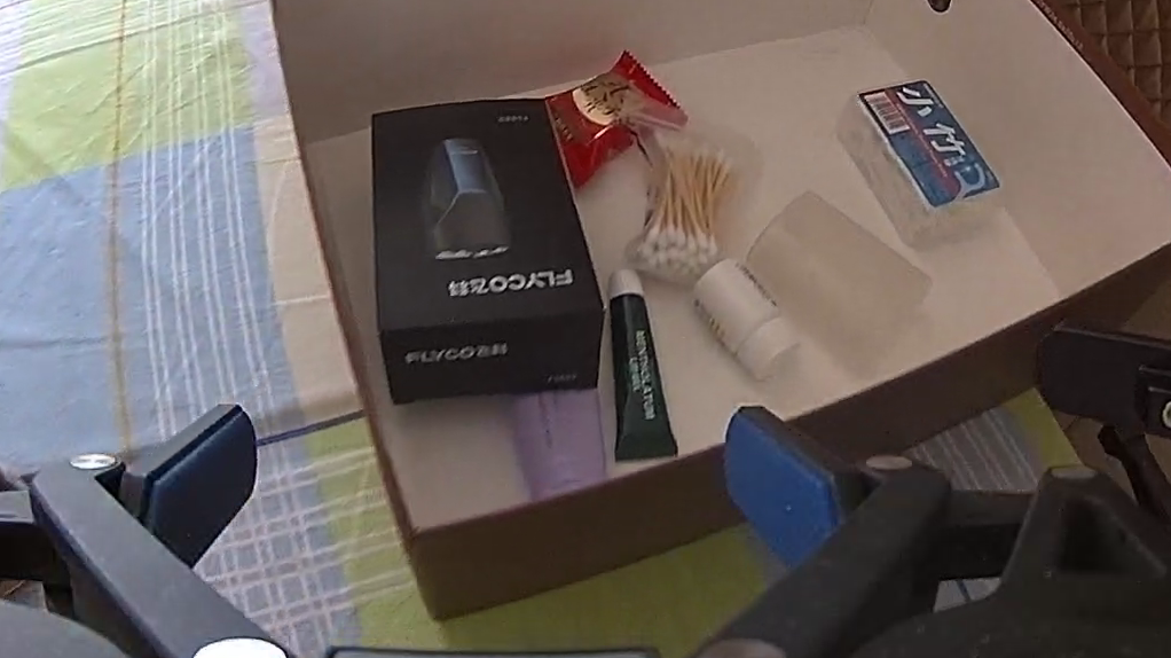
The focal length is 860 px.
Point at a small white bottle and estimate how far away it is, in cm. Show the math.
Location: (745, 319)
Opposite edges: (705, 273), (781, 364)
Apparent span = sqrt((781 - 705)**2 + (364 - 273)**2) = 119 px
Real span ~ 5.0 cm
Distance from the camera = focal length * real span / apparent span = 860 * 5.0 / 119 = 36.1 cm
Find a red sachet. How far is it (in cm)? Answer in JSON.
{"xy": [607, 118], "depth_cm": 40.0}
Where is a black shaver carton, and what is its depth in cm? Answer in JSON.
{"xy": [476, 250], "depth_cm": 31.6}
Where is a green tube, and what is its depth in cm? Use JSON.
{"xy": [642, 382], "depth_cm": 33.6}
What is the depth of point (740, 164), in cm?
41.8
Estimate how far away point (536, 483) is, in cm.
30.0
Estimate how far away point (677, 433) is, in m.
0.332
